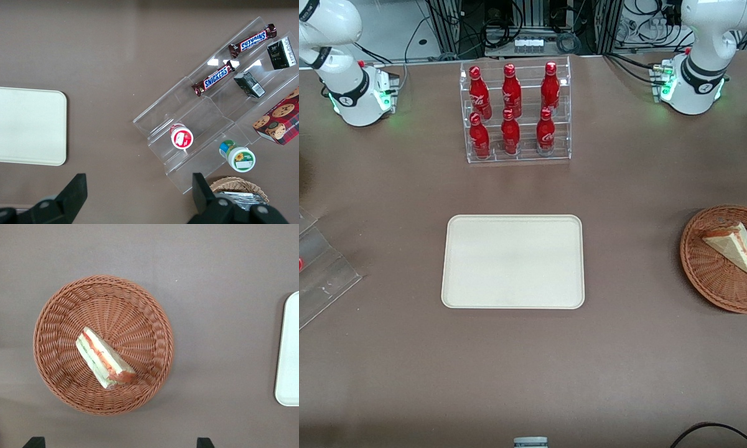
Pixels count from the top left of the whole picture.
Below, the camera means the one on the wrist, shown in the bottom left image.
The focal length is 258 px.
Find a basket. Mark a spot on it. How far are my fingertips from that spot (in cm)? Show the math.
Where the fingertips would meet: pixel (123, 441), depth ≈ 16.3 cm
Basket: pixel (57, 309), depth ≈ 54.1 cm
Ahead = object depth - fingertip depth = 54.1 - 16.3 = 37.8 cm
Right of the fingertips ≈ -16.7 cm
Down from the fingertips ≈ -15.8 cm
Distance = √(ahead² + right² + down²) = √(37.8² + (-16.7)² + (-15.8)²) = 44.2 cm
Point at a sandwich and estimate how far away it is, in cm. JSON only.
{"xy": [103, 358], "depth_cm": 50.0}
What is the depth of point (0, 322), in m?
0.580
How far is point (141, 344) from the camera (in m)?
0.580
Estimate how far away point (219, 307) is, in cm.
57.0
